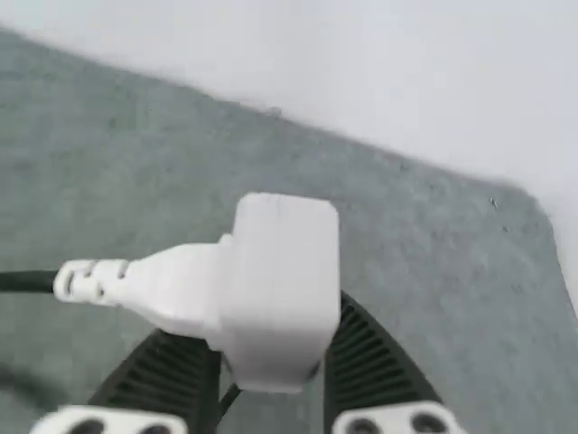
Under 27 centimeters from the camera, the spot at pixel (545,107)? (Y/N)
N
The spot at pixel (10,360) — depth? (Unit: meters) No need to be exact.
0.20 meters
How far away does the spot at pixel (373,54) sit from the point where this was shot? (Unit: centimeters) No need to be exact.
31 centimeters
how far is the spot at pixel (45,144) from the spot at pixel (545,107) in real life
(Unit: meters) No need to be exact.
0.40 meters
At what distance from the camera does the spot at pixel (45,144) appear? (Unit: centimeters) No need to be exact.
26 centimeters
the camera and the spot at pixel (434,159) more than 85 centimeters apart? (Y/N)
N
